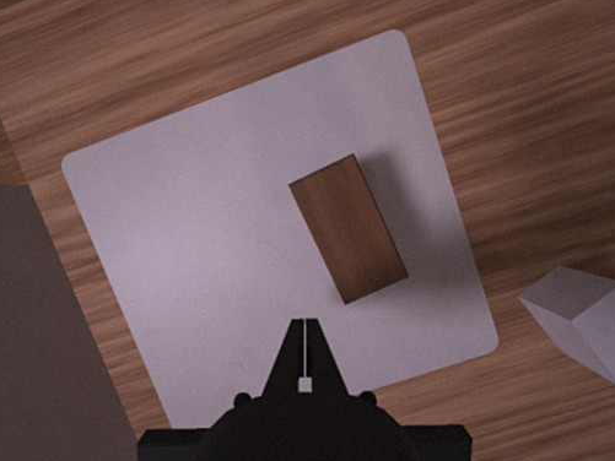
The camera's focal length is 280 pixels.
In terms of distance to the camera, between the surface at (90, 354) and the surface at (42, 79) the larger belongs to the surface at (90, 354).
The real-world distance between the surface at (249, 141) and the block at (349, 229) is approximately 9.7 centimetres.
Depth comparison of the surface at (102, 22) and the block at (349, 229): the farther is the surface at (102, 22).
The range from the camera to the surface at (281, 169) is 19.4 centimetres.
